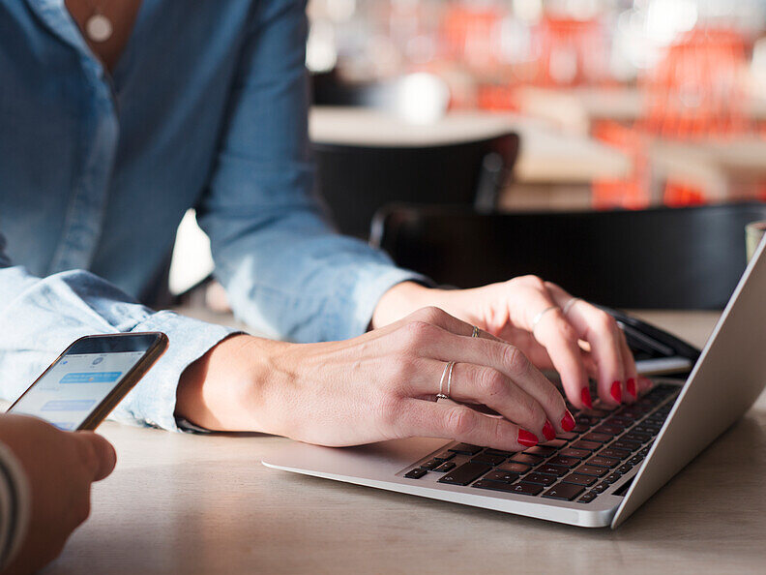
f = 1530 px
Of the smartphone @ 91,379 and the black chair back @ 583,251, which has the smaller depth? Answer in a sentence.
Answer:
The smartphone @ 91,379 and the black chair back @ 583,251 differ in depth, and the closer of them is the smartphone.
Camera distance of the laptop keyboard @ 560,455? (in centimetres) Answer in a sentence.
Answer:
The distance from the camera to the laptop keyboard @ 560,455 is 84.3 centimetres.
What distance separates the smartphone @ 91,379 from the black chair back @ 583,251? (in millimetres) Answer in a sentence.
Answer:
Between the smartphone @ 91,379 and the black chair back @ 583,251, the distance is 880 millimetres.
